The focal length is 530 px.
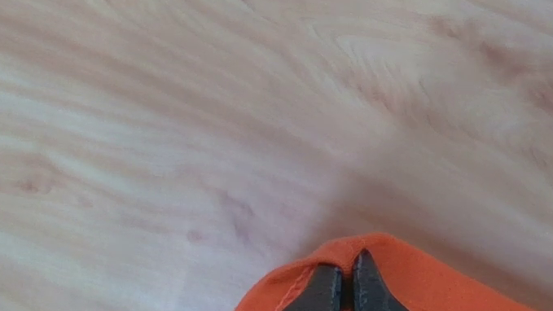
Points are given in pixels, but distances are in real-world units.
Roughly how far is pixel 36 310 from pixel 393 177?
166 millimetres

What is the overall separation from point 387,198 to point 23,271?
0.161 m

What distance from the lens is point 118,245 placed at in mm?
238

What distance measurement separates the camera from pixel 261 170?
0.758 feet

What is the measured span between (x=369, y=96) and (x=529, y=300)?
0.113 meters

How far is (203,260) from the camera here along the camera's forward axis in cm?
23.3

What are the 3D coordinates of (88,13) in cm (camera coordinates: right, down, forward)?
(-7.9, -6.0, 24.3)

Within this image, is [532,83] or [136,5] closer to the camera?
[532,83]

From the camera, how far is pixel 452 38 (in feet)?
0.729

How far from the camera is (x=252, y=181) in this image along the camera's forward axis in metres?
0.231

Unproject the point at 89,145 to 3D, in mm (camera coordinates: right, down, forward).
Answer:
(-79, -4, 241)

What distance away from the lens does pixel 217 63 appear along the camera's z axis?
235 millimetres

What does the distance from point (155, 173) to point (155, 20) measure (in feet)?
0.214

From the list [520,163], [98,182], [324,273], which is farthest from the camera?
[98,182]

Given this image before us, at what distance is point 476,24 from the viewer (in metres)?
0.221

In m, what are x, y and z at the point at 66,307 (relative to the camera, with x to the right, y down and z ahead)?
(-0.091, 0.067, 0.240)

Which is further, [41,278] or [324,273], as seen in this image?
[41,278]

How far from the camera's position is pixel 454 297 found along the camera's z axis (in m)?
0.207

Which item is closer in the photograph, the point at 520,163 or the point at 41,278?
the point at 520,163

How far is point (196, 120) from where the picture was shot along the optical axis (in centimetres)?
23.5

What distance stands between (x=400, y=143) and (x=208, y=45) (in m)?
0.092

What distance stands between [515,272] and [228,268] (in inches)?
4.91

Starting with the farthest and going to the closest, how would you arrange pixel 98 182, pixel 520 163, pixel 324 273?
pixel 98 182 > pixel 520 163 > pixel 324 273
